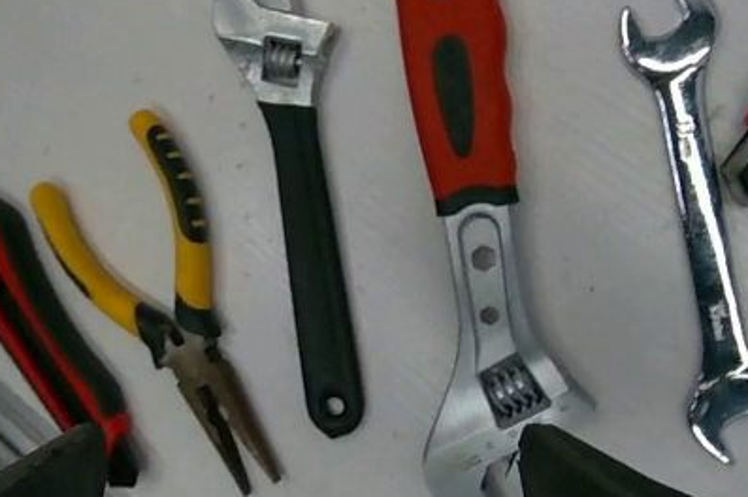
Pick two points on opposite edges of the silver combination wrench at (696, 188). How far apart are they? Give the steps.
Actual size: about 12.7 cm
Opposite edges: (667, 35), (740, 417)
Size in pixels = sqrt((740 - 667)^2 + (417 - 35)^2) = 389 px
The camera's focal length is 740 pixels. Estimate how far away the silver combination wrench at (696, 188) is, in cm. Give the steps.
Depth = focal length * actual size / size in pixels = 740 * 12.7 / 389 = 24.2 cm
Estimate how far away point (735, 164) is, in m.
0.226
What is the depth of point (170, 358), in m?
0.311
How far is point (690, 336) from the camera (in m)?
0.247
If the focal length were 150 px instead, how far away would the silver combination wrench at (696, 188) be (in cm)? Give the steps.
Depth = focal length * actual size / size in pixels = 150 * 12.7 / 389 = 4.9 cm
